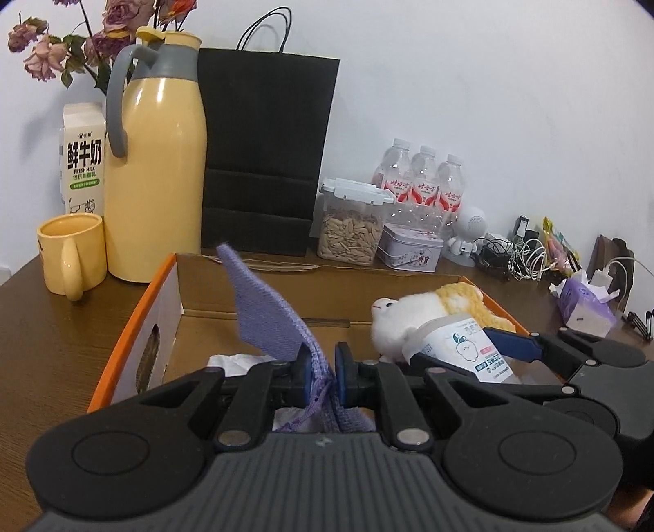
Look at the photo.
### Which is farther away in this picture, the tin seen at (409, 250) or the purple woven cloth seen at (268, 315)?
The tin is deeper.

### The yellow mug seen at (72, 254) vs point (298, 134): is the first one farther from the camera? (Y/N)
N.

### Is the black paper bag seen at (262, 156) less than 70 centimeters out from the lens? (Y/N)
Y.

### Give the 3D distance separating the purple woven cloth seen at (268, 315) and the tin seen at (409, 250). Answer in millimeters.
The distance is about 397 millimeters.

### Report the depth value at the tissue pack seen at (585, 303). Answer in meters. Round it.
Somewhere near 0.39 meters.

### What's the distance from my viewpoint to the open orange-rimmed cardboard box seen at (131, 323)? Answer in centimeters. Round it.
Its depth is about 16 centimeters.

